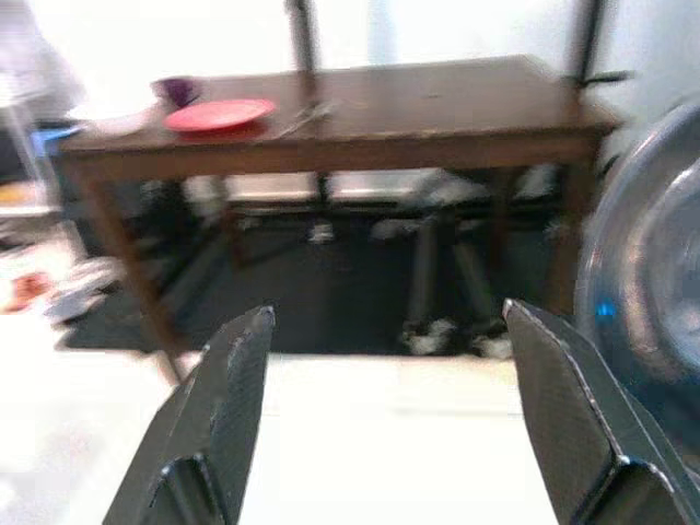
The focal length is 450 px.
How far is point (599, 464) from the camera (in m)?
0.07
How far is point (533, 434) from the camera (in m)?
0.09
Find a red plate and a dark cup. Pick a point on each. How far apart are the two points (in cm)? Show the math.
Red plate: pixel (222, 114), depth ≈ 86.0 cm
Dark cup: pixel (181, 92), depth ≈ 93.1 cm
Gap in the image plane ≈ 13.0 cm
Depth gap = 93.1 - 86.0 = 7.1 cm
Straight-line distance = √(gap in the image plane² + depth gap²) = √(13.0² + 7.1²) = 14.8 cm
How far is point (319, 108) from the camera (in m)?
0.88
